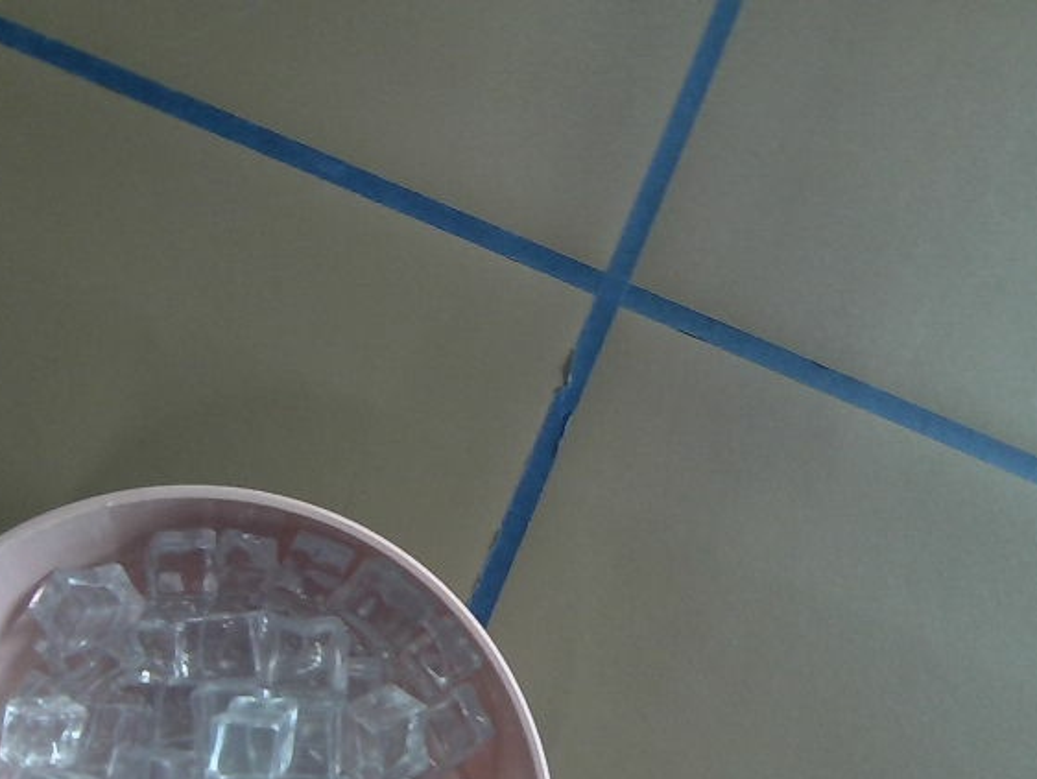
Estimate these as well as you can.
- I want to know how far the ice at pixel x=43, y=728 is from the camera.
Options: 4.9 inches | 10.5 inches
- 10.5 inches
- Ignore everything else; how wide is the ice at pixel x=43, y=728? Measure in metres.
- 0.024 metres
